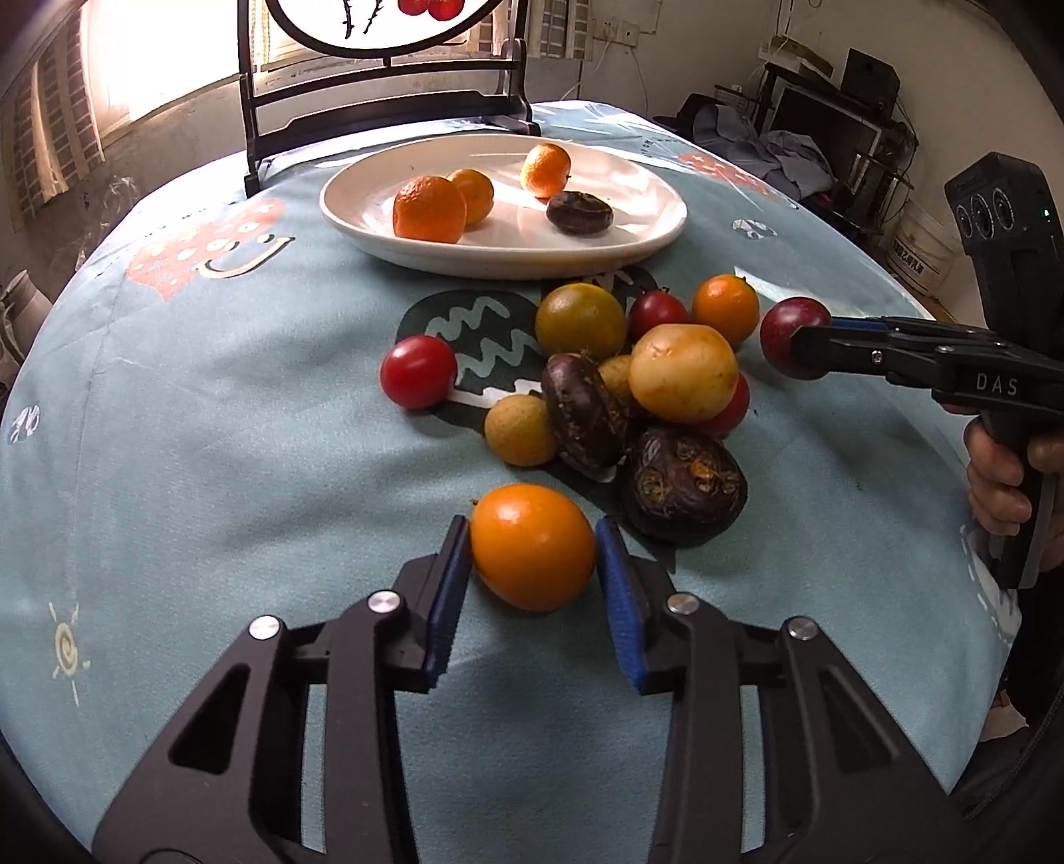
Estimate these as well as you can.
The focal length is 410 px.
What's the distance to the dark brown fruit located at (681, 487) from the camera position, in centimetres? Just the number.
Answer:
12.1
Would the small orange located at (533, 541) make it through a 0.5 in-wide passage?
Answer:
No.
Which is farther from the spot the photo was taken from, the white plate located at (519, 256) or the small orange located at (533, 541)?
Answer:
white plate
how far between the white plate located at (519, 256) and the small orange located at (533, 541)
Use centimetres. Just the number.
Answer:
12.6
